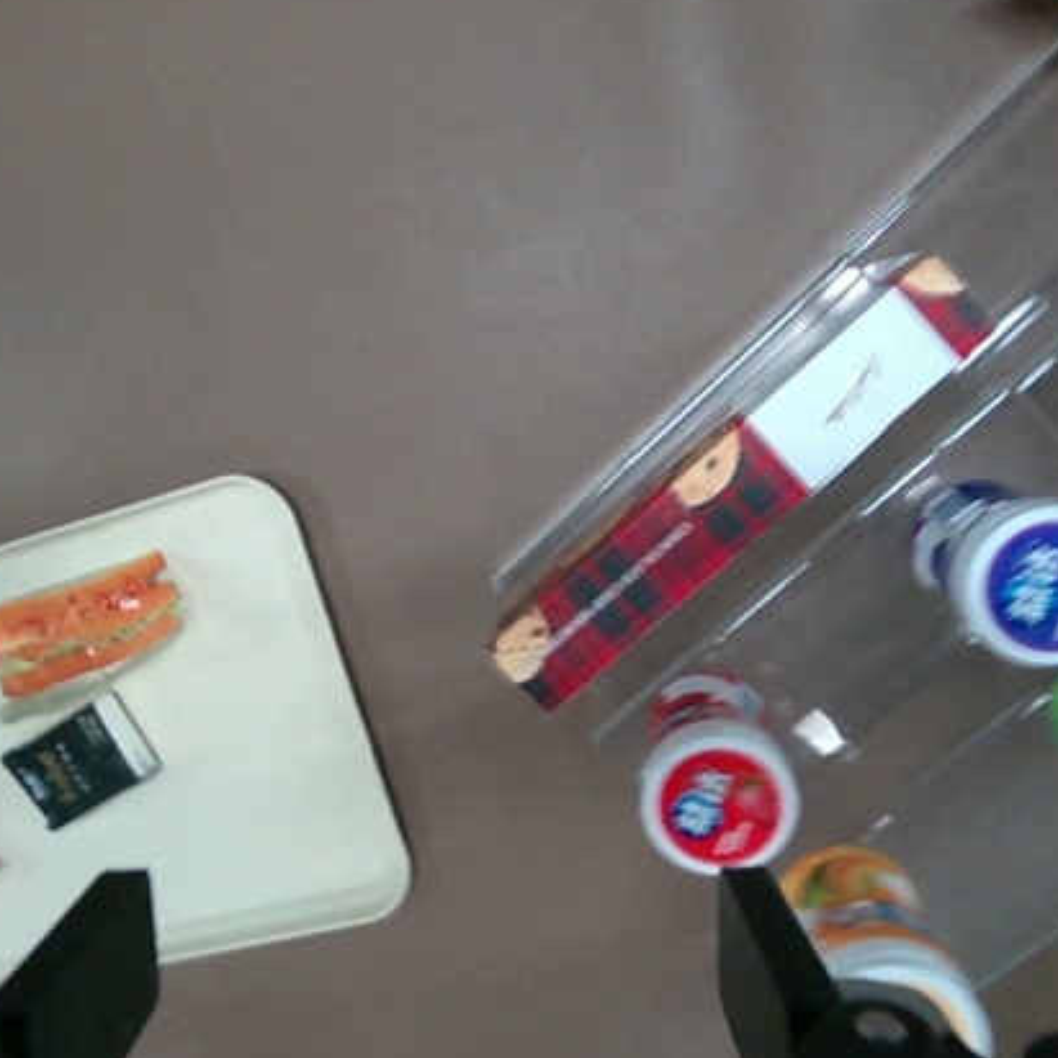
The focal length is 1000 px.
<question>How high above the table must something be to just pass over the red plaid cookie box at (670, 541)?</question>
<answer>11.1 cm.</answer>
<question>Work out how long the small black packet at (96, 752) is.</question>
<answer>7.1 cm.</answer>
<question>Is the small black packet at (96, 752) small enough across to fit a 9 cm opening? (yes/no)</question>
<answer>Yes.</answer>
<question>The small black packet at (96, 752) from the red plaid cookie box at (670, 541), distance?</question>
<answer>34.9 cm.</answer>
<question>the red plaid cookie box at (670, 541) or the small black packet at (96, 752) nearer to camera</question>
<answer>The red plaid cookie box.</answer>
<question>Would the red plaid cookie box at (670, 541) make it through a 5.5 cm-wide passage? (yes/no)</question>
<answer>Yes.</answer>
